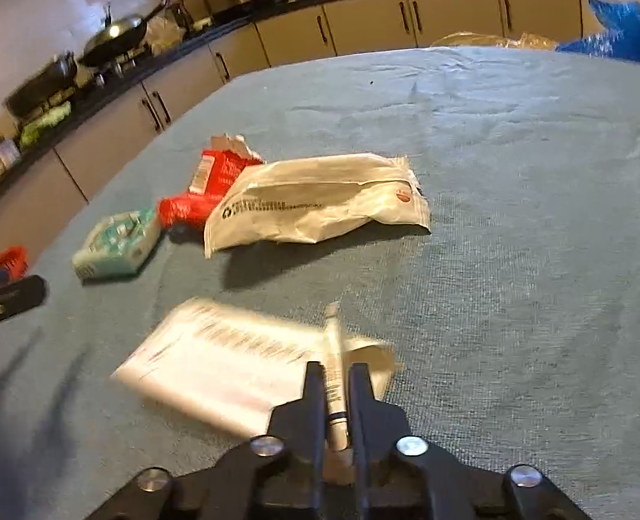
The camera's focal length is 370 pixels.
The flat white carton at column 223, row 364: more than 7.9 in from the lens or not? No.
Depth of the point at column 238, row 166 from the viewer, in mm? Roughly 266 mm.
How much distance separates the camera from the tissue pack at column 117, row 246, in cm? The depth is 23.6 cm.
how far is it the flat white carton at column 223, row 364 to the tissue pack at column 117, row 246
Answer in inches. Roughly 5.9 in.
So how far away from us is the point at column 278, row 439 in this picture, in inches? About 2.9 in from the camera.
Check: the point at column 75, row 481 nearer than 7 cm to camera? No.
